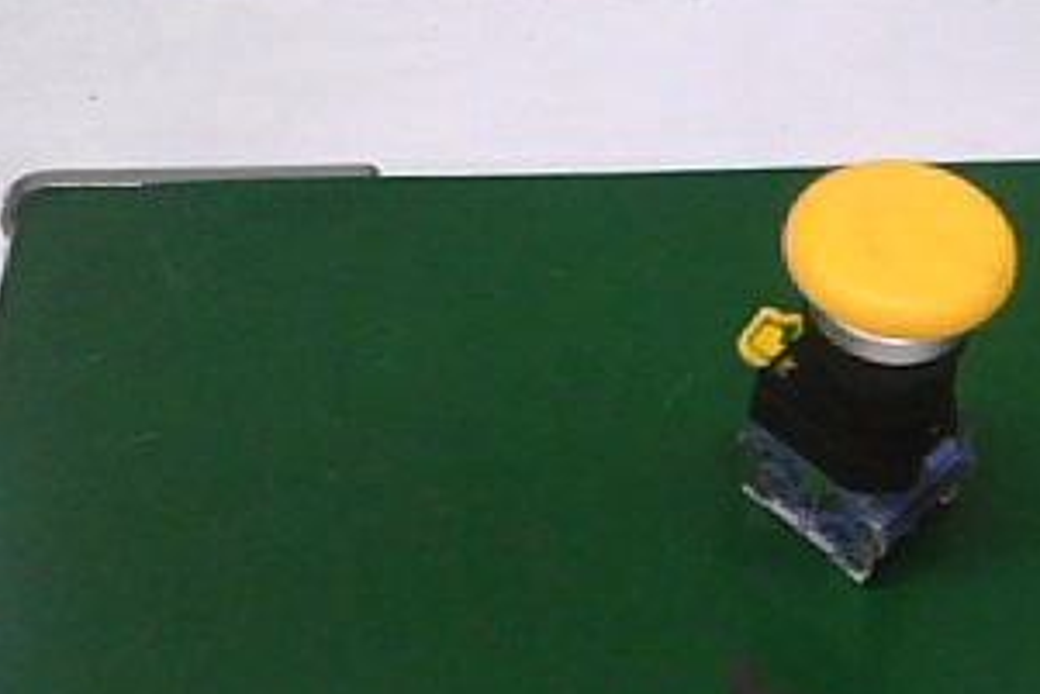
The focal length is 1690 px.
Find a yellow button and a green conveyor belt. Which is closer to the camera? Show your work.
Yellow button: at (896, 243), depth ~ 27.4 cm
Green conveyor belt: at (350, 502), depth ~ 32.5 cm
Comparison: 27.4 < 32.5
Closer: yellow button
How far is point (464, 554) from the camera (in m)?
0.32
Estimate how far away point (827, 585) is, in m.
0.32
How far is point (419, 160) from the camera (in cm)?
47.7
